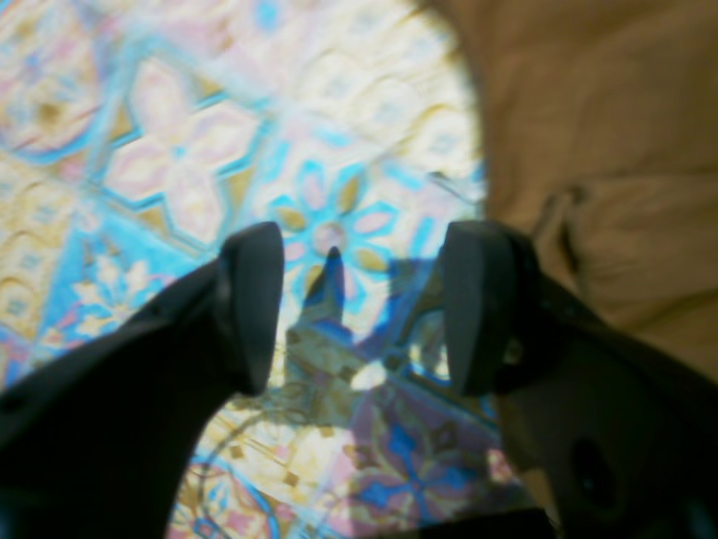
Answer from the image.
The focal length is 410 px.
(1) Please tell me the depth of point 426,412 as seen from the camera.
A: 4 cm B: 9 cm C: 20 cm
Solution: C
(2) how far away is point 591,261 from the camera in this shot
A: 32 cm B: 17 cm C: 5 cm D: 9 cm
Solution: B
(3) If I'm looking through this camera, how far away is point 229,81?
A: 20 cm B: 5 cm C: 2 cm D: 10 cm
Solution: A
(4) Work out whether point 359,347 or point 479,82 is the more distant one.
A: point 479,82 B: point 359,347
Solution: B
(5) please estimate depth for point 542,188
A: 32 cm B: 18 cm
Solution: B
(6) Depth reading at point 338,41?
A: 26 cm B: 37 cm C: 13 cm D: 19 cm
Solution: D
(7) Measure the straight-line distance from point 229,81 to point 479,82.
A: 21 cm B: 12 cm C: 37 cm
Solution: B
